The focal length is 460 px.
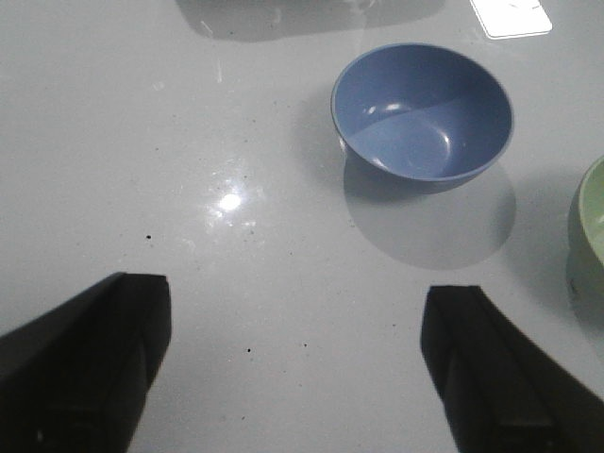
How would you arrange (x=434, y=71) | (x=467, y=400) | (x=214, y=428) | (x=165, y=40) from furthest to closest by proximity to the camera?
(x=165, y=40)
(x=434, y=71)
(x=214, y=428)
(x=467, y=400)

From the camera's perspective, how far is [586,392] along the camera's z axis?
75mm

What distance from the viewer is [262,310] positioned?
325 mm

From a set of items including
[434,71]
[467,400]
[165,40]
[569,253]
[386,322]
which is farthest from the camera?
[165,40]

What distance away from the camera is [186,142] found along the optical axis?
0.399 metres

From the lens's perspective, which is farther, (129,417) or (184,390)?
(184,390)

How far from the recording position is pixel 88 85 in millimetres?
432

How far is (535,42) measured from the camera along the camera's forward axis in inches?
18.11

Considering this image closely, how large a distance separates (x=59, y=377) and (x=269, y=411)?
240 millimetres

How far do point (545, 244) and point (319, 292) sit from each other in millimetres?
174

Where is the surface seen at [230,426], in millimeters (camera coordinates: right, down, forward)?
(-45, 136, 288)

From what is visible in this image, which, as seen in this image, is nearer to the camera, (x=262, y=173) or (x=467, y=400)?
(x=467, y=400)

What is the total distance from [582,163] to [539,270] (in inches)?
4.41

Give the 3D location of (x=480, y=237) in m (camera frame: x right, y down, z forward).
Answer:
(0.135, 0.024, 0.354)

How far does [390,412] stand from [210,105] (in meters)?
0.290

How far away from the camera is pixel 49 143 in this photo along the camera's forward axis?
39.8 cm

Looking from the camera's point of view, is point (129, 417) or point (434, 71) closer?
point (129, 417)

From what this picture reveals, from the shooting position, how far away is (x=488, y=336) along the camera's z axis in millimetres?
89

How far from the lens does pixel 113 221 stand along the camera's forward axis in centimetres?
36.0

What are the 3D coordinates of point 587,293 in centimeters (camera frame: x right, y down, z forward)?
(20.2, 6.2, 33.1)

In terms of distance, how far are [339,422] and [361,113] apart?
242 mm

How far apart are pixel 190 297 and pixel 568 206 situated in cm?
29.9

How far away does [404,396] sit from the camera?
11.69 inches
